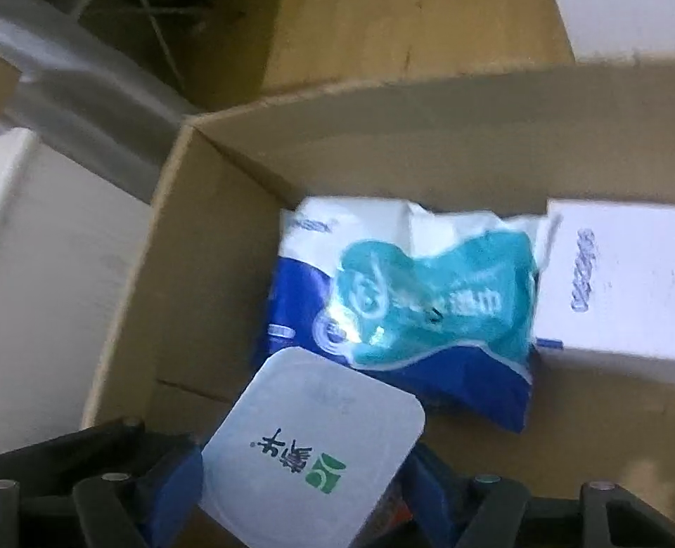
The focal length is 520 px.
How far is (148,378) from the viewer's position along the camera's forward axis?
0.190 m

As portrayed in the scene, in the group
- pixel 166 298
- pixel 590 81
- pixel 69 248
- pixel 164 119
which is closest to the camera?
pixel 590 81

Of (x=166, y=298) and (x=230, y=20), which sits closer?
(x=166, y=298)

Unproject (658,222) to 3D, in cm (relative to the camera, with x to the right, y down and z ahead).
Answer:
(11.3, -2.1, 16.1)

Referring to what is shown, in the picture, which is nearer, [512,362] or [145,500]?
[145,500]

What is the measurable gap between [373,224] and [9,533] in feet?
0.581

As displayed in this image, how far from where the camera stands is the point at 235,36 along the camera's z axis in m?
1.369

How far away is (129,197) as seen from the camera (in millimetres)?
546

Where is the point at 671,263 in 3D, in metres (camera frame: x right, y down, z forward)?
(0.113, -0.007, 0.153)

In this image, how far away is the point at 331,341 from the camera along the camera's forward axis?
0.207 metres

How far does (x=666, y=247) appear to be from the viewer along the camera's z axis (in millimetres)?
156

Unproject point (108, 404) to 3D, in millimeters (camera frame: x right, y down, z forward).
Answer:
(-84, 47, 176)

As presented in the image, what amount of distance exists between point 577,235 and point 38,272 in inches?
18.76

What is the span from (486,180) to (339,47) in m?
1.033

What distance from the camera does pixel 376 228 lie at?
214 millimetres

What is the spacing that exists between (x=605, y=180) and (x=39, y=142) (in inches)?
18.81

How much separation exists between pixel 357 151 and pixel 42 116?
822 millimetres

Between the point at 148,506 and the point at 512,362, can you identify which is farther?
the point at 512,362

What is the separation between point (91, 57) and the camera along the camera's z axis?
0.824m

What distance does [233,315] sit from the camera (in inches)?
8.82

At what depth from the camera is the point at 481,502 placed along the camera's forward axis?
0.085 metres

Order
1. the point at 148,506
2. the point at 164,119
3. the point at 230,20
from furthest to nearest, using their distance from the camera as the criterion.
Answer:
the point at 230,20
the point at 164,119
the point at 148,506

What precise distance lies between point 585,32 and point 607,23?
3.4 cm
